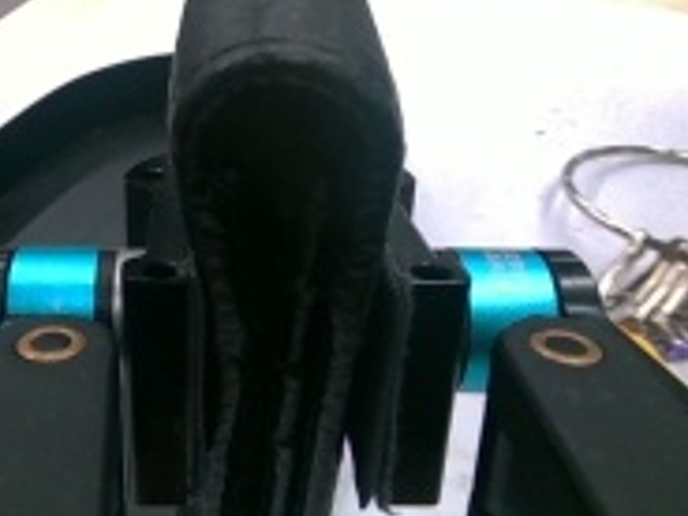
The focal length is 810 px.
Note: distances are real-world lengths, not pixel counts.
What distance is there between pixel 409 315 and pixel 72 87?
0.291 meters

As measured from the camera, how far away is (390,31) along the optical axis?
0.434 metres

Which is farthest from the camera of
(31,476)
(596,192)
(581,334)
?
(596,192)

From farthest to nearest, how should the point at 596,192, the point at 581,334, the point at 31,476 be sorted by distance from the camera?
the point at 596,192 > the point at 581,334 > the point at 31,476

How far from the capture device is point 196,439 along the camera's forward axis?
0.081 m

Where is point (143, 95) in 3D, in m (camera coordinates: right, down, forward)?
(-0.090, -0.073, 0.352)

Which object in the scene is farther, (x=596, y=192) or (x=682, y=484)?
(x=596, y=192)

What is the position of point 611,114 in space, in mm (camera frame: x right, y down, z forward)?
(114, -63, 378)

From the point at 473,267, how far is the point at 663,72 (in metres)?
0.362

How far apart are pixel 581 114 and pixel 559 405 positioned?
332mm

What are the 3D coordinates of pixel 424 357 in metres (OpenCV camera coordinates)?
(0.007, 0.009, 0.078)

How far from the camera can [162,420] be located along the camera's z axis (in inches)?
3.17

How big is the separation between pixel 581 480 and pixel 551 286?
0.026 m

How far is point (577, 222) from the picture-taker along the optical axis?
323 mm

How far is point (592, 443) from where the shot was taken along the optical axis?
62 mm

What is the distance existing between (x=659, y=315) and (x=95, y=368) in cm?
23.2

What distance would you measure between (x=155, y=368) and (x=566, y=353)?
37 mm

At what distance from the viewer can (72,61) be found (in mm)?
416

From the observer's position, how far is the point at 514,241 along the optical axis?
31.4cm

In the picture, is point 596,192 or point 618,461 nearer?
point 618,461

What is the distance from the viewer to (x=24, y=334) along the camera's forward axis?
70mm

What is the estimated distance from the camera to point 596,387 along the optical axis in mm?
68
